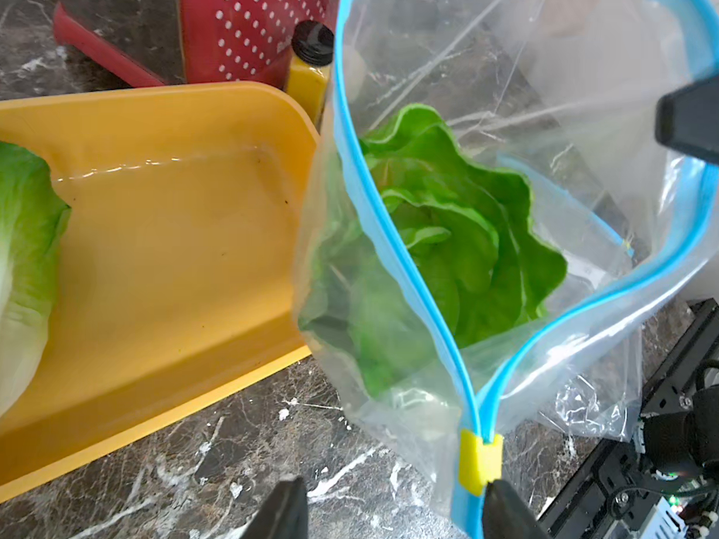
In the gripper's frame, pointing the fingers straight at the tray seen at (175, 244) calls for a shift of 19.8 cm left and 4.8 cm down.
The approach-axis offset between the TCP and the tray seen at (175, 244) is 27.2 cm.
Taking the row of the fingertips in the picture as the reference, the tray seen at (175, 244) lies above it.
